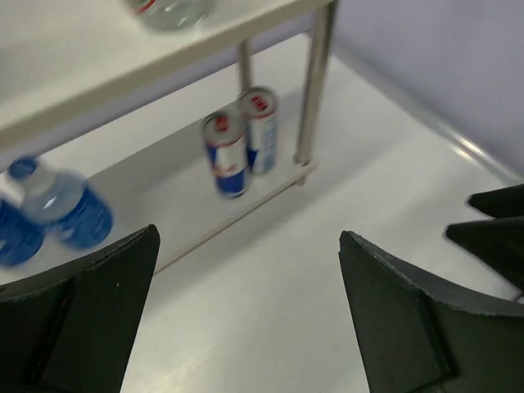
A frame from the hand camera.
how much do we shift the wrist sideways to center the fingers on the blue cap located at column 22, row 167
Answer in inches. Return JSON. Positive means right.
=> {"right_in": -7.7}
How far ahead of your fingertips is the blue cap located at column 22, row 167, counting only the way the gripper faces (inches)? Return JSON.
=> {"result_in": 4.1}
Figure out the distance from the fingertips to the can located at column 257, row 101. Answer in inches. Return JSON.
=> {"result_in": 11.6}
